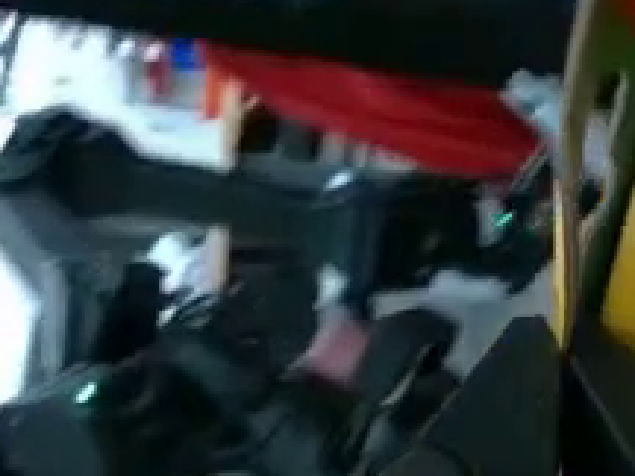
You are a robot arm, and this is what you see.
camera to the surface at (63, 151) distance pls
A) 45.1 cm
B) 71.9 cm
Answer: B
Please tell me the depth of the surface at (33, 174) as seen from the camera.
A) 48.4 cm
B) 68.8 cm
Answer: B
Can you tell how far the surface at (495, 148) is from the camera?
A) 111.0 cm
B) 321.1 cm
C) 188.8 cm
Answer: A
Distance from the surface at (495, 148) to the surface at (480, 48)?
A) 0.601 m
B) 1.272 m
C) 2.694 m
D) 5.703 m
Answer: A
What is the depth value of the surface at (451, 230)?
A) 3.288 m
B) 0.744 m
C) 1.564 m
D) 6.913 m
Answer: B
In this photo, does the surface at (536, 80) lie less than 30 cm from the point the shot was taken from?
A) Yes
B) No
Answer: B
